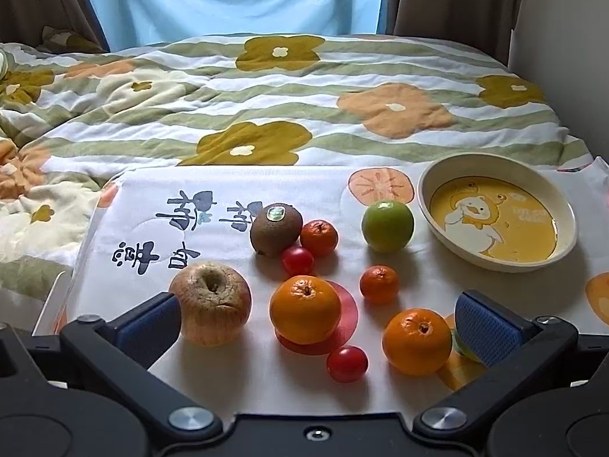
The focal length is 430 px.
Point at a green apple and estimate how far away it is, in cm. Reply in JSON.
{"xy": [387, 226], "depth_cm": 42.2}
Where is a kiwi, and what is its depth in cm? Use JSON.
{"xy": [278, 223], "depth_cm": 42.7}
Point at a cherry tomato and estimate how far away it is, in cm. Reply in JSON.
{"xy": [346, 363], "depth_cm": 32.1}
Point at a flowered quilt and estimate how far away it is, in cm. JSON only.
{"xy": [26, 133], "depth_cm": 95.2}
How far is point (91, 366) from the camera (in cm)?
7.4
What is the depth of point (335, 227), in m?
0.475
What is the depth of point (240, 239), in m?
0.457
